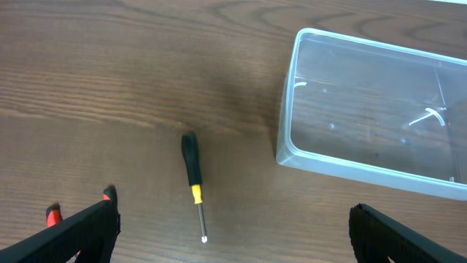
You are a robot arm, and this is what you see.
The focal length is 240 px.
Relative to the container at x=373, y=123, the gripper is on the left.
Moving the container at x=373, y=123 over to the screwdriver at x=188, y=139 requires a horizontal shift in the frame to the left.
